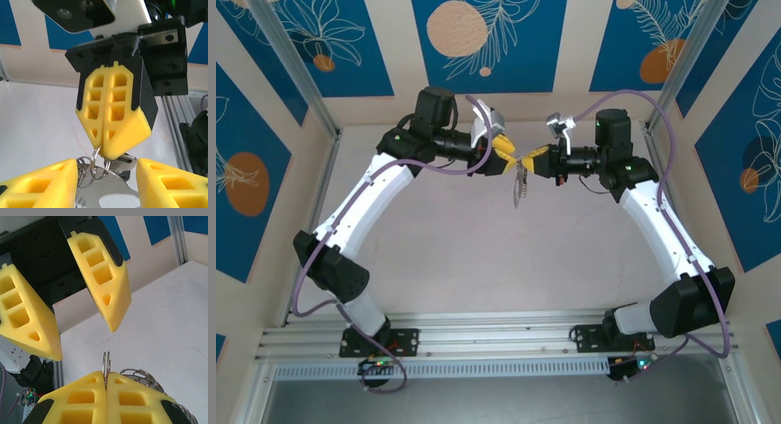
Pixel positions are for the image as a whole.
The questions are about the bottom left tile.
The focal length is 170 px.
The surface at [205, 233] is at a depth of 0.627 m.
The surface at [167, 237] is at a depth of 0.762 m.
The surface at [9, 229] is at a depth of 0.124 m.
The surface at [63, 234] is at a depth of 0.124 m.
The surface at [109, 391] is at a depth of 0.070 m.
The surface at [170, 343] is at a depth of 0.510 m.
